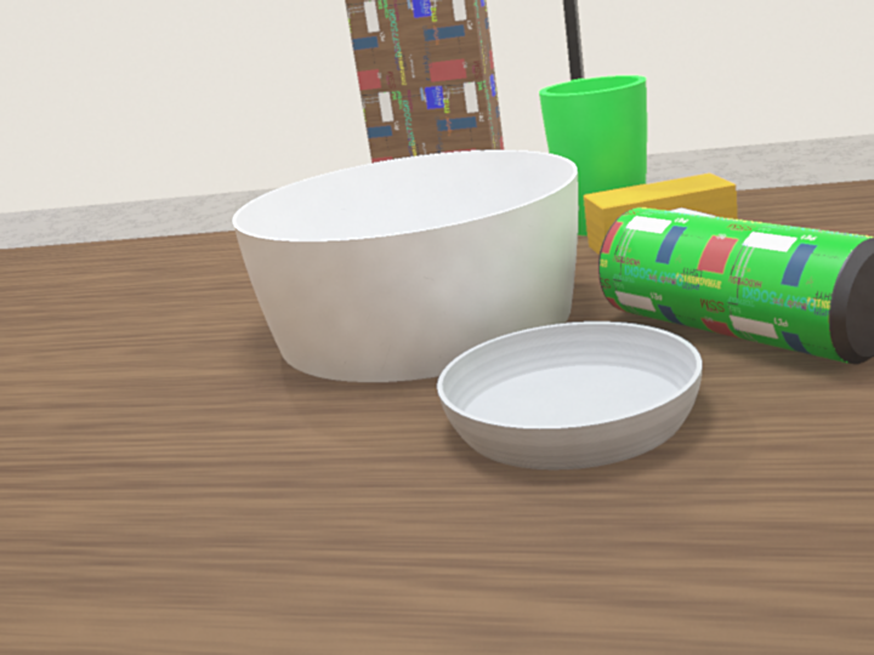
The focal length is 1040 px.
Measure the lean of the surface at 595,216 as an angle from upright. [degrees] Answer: Approximately 0 degrees
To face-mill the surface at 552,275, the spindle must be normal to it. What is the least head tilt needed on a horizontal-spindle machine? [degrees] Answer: Approximately 9 degrees
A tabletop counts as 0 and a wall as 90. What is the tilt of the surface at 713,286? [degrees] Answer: Approximately 79 degrees
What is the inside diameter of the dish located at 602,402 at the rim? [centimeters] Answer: Approximately 10.2 cm
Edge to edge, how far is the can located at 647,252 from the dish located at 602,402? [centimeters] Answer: Approximately 3.1 cm
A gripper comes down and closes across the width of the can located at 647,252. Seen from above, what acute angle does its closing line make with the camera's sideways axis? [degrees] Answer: Approximately 35 degrees
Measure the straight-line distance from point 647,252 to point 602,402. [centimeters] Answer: Approximately 9.2 cm
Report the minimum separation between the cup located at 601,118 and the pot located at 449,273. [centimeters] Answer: Approximately 6.7 cm
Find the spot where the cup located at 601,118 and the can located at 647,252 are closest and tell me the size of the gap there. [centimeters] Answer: Approximately 12.4 cm
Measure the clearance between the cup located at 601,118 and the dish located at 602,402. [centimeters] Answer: Approximately 20.9 cm
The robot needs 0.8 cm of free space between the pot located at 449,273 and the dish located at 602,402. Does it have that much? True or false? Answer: True
